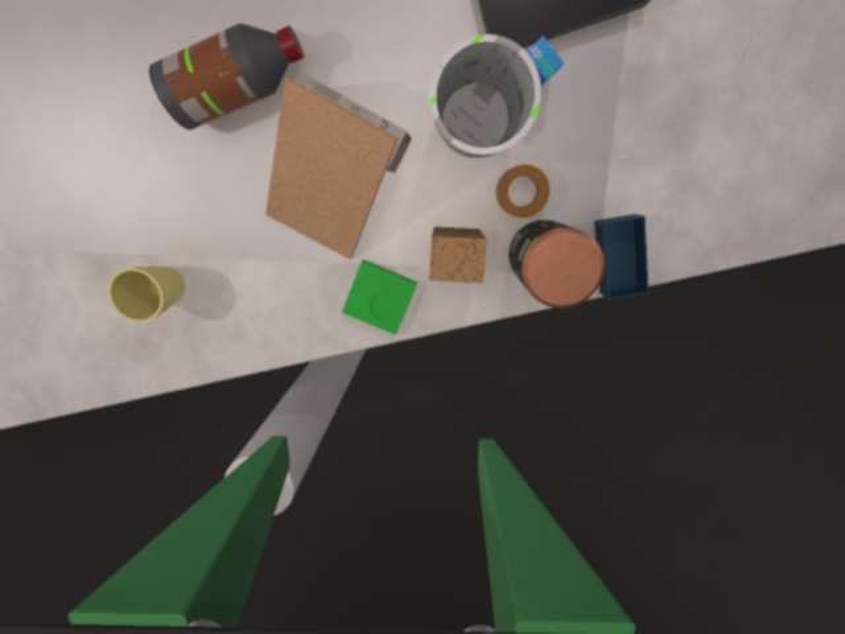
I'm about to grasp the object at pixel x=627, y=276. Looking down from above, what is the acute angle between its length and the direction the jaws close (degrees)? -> 80
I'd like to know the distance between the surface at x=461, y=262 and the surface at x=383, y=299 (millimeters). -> 143
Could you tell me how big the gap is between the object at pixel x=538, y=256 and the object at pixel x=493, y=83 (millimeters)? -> 80
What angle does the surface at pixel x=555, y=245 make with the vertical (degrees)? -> 90
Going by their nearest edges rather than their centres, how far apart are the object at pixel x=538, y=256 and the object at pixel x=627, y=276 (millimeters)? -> 23
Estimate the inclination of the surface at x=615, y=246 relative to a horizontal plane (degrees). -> 0
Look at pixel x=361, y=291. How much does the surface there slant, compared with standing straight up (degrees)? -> 90
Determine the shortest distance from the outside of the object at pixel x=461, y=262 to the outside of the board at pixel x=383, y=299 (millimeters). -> 28
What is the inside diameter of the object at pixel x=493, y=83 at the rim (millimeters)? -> 76
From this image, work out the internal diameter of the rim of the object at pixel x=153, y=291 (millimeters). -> 53
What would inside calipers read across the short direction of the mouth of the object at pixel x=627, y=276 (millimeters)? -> 40
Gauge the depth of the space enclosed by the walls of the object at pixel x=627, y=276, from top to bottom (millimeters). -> 29
